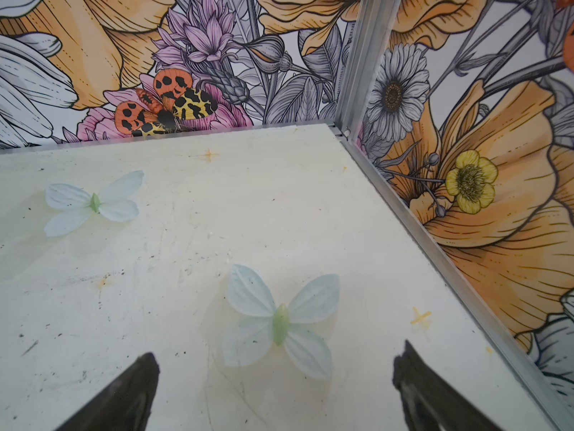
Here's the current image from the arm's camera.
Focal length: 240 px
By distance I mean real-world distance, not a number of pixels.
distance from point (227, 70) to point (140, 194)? approx. 21.3 cm
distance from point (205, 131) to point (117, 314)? approx. 29.9 cm
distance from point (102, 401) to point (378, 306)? approx. 20.3 cm
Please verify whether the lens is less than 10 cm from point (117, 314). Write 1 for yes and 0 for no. 0
